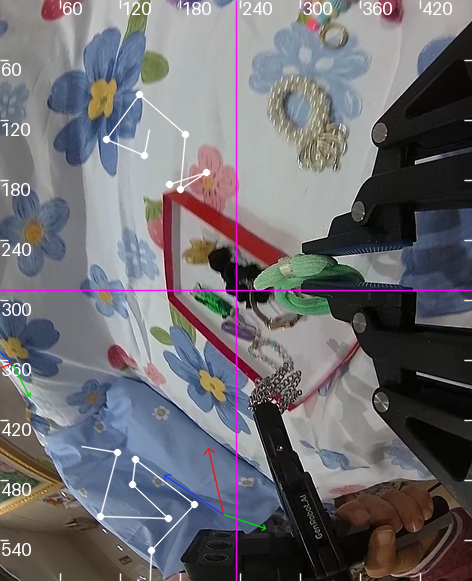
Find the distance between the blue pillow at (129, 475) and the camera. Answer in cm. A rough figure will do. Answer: 69
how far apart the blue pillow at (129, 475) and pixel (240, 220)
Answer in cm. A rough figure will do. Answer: 93
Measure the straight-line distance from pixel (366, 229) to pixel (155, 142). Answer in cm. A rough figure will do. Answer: 33
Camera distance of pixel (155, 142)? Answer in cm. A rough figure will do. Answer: 30
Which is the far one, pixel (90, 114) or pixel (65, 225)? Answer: pixel (65, 225)
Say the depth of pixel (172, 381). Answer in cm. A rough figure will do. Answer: 65
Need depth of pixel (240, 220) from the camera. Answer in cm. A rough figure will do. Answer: 28
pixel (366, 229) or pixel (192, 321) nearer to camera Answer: pixel (366, 229)
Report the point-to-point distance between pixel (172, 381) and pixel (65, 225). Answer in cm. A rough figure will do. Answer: 47
